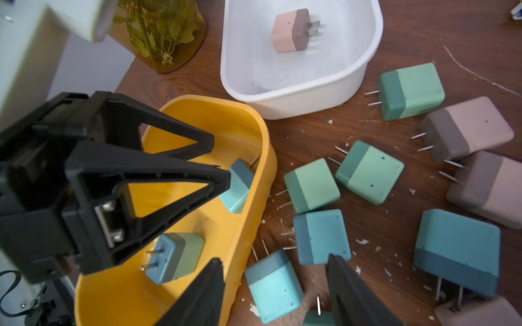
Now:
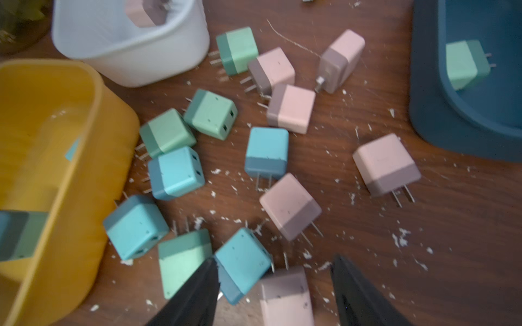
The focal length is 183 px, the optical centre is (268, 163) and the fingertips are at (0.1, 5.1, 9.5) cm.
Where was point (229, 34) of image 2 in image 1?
[403, 73]
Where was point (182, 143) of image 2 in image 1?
[331, 204]
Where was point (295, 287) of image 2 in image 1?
out of view
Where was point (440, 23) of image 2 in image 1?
out of view
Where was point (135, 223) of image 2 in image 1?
[280, 289]
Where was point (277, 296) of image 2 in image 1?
out of view
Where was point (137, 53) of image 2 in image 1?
[296, 97]
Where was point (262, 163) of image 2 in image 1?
[456, 269]
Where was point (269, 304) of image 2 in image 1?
out of view
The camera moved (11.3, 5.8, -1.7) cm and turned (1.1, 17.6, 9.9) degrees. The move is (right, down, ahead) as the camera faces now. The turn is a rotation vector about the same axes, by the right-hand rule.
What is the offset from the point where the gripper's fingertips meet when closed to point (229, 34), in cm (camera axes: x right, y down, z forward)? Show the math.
In image 1: (403, 73)
Lens distortion: small
Corrected for the turn = (403, 73) rotated by (-1.1, -17.6, -9.9) degrees = (316, 75)
Parallax in x = 316 - 229 = 87 px
Pixels from centre = 316 - 268 = 48 px
Depth = (focal length · move right - pixels from centre · move ahead) / parallax = (183 · 11.3 - 48 · (-1.7)) / 87 = (2067.9 - (-81.6)) / 87 = 2149.5 / 87 = 24.7 cm
Right of the camera ≈ -5.3 cm
Down from the camera ≈ -16.3 cm
From the fingertips = (right, down, depth) - fingertips = (-5.3, -16.3, 24.7) - (0.1, 5.1, 9.5) = (-5.4, -21.4, 15.2) cm
If I closed now, would that point be between the fingertips? no
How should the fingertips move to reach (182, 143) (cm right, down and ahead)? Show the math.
In image 1: (331, 204)
Lens distortion: small
Corrected for the turn = (331, 204) rotated by (-1.1, -17.6, -9.9) degrees = (279, 199)
Parallax in x = 279 - 182 = 97 px
Pixels from centre = 279 - 268 = 11 px
Depth = (focal length · move right - pixels from centre · move ahead) / parallax = (183 · 11.3 - 11 · (-1.7)) / 97 = (2067.9 - (-18.7)) / 97 = 2086.6 / 97 = 21.5 cm
Right of the camera ≈ -10.2 cm
Down from the camera ≈ -2.2 cm
From the fingertips = (right, down, depth) - fingertips = (-10.2, -2.2, 21.5) - (0.1, 5.1, 9.5) = (-10.3, -7.3, 12.0) cm
If I closed now, would that point be between the fingertips? no
